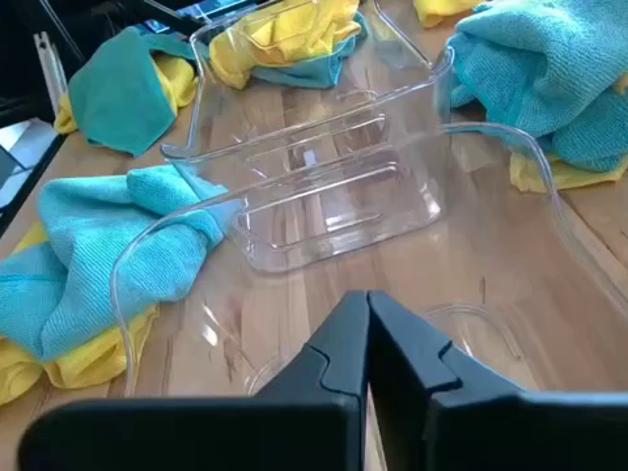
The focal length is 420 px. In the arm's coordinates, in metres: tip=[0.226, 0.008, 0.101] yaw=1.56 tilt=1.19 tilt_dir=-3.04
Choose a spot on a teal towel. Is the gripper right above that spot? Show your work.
Teal towel: at (38, 298)
Going straight down, the gripper lands at: (424, 465)
Error right in the picture: about -0.219 m
Error up in the picture: about 0.097 m
Picture right, in the arm's axes = (cos(yaw), sin(yaw)) = (cos(1.56), sin(1.56)) = (0.011, 1.000)
Picture up, in the arm's axes = (-sin(yaw), cos(yaw)) = (-1.000, 0.011)
Move = error right * picture right + error up * picture up = -0.219 * (0.011, 1.000) + 0.097 * (-1.000, 0.011) = (-0.099, -0.218) m
New position = tip + move = (0.226, 0.008) + (-0.099, -0.218) = (0.127, -0.210) m
Length of the move = sqrt((-0.099)^2 + (-0.218)^2) = 0.239 m
Lined up (within 0.02 m)? 0.239 >= 0.02, so no
